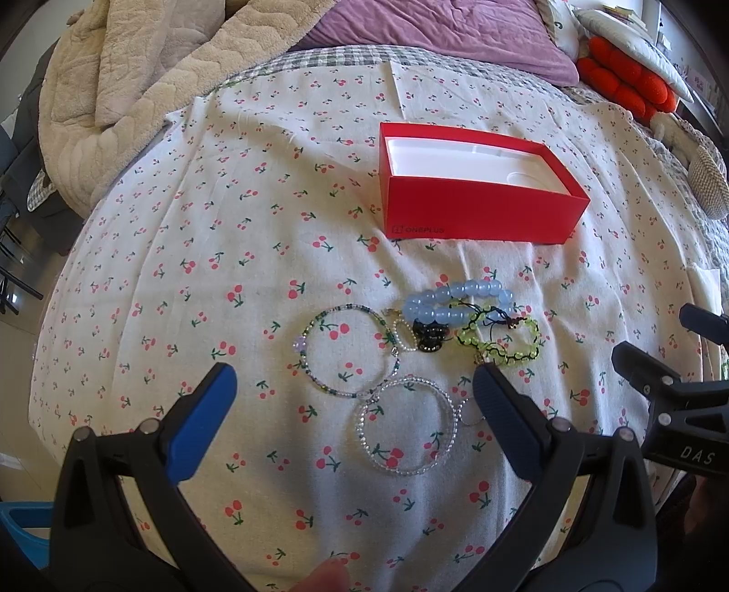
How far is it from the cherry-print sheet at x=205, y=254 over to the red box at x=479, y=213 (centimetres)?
~22 cm
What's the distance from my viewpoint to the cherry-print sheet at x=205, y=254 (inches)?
~9 in
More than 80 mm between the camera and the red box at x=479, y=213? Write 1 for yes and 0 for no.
1
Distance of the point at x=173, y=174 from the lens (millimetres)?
~313 mm
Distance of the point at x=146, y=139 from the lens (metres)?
~0.34 m
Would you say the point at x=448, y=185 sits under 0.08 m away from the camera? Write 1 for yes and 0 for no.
0
